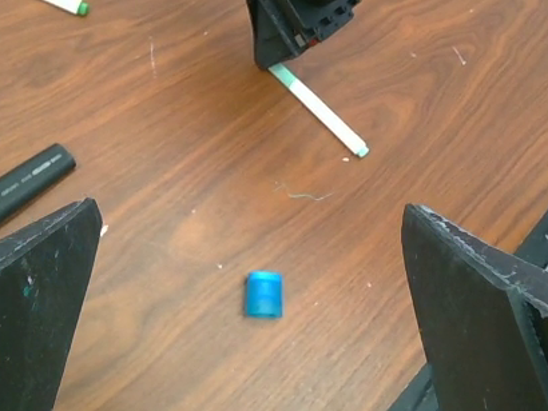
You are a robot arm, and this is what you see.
> Counting items across the picture from one side, which side, left or right, should you count from for the blue cap located at x=263, y=288 to be counted after the black marker located at x=26, y=182?
Left
> If this image were mirrored top-to-bottom, would the black marker located at x=26, y=182 then be to the left or right of the blue cap located at x=263, y=288?
Left
